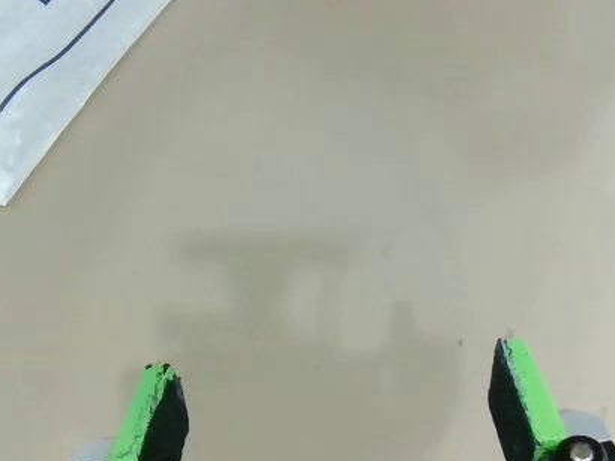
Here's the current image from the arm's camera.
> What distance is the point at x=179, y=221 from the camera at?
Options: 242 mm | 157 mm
242 mm
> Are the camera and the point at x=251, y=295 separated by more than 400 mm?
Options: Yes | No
No
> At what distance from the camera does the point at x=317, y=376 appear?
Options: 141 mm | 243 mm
243 mm
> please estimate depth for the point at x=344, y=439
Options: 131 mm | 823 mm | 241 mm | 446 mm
241 mm
